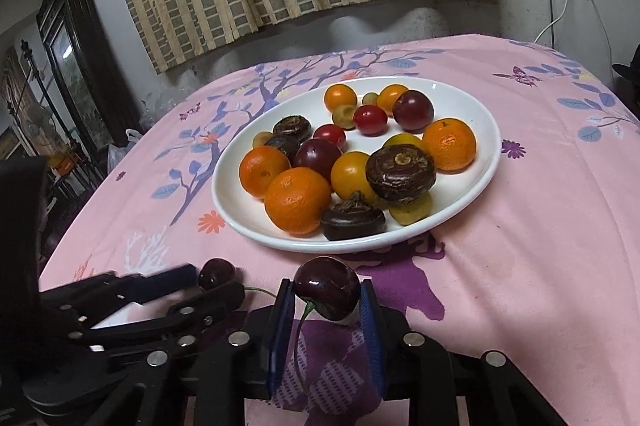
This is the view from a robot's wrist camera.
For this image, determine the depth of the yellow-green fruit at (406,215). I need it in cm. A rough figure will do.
16 centimetres.
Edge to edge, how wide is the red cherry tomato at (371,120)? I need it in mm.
32 millimetres.
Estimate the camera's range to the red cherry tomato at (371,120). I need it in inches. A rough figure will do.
10 inches.
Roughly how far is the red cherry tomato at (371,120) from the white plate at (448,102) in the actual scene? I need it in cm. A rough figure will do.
9 centimetres.
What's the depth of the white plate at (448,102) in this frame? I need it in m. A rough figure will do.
0.24 metres.
